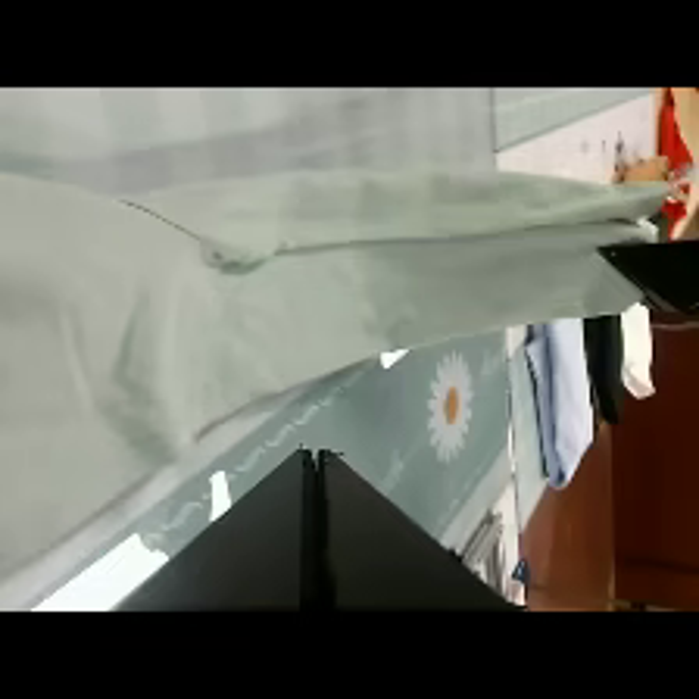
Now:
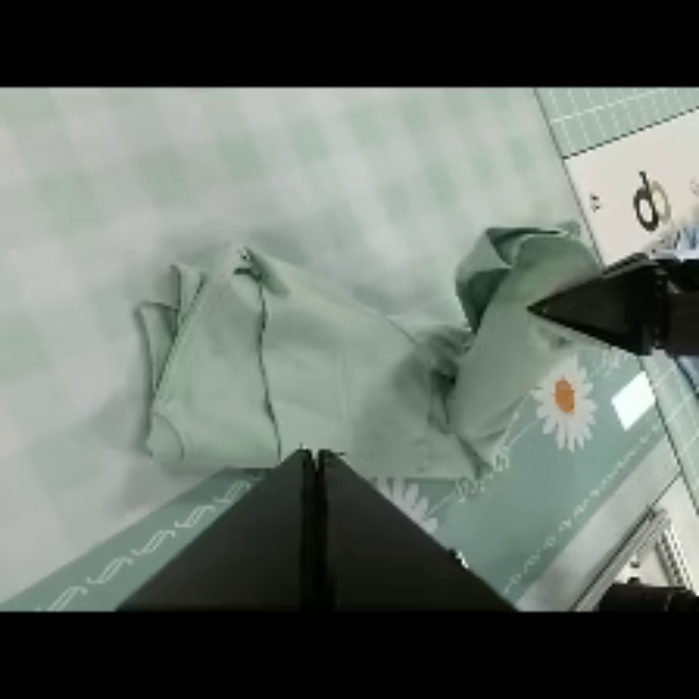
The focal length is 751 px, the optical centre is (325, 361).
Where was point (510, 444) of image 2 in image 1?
[403, 457]
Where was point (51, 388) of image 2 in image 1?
out of view
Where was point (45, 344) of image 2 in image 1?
out of view
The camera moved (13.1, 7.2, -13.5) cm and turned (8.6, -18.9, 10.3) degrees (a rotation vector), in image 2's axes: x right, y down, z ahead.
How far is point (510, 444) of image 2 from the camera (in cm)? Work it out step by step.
Match in image 1: (403, 457)
Lens distortion: small
With the camera's turn undone = (403, 457) rotated by (-8.6, 18.9, -10.3) degrees = (709, 549)
Parallax in x = 709 - 510 = 199 px
Pixels from centre = 709 - 325 = 384 px
Depth = (focal length * move right - pixels from centre * move ahead) / parallax = (751 * 13.1 - 384 * (-13.5)) / 199 = (9838.1 - (-5184)) / 199 = 15022.1 / 199 = 75.5 cm
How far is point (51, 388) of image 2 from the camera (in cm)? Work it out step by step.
Match in image 1: out of view, so can't triangulate
Depth by eye: about 47.6 cm
